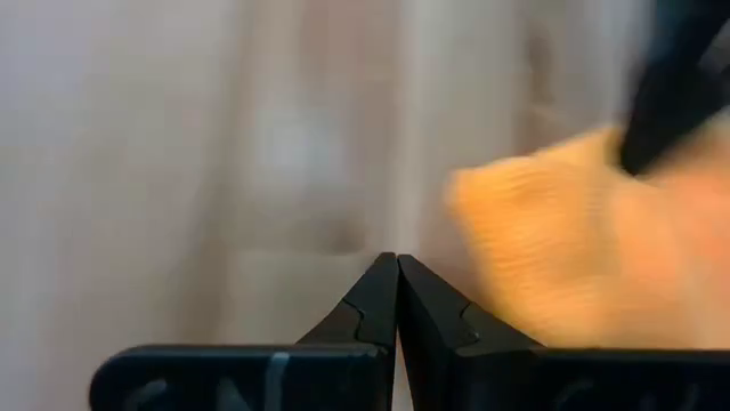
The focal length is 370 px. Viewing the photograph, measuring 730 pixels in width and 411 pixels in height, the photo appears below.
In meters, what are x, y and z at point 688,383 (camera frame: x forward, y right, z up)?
(0.036, 0.031, -0.017)

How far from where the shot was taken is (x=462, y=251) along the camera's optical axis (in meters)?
0.12

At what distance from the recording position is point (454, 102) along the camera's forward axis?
0.13 meters

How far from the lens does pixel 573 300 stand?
117 millimetres

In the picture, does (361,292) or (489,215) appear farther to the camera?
(489,215)

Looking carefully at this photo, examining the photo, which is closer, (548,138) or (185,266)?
(185,266)

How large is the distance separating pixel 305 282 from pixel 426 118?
6.7 centimetres

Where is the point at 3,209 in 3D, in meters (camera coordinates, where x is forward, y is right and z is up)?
(0.091, -0.091, 0.000)

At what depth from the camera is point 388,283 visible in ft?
0.27

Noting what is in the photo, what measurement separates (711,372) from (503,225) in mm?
85

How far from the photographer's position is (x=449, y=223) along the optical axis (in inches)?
4.71

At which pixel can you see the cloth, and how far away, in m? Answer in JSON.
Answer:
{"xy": [559, 251], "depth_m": 0.119}

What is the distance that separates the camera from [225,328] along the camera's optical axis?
9.9cm

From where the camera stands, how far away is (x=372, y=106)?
12.2cm

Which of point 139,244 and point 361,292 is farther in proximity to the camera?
point 139,244

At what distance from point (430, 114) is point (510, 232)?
47 millimetres

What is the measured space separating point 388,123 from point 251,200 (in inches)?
1.97

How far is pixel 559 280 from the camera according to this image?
11.8cm
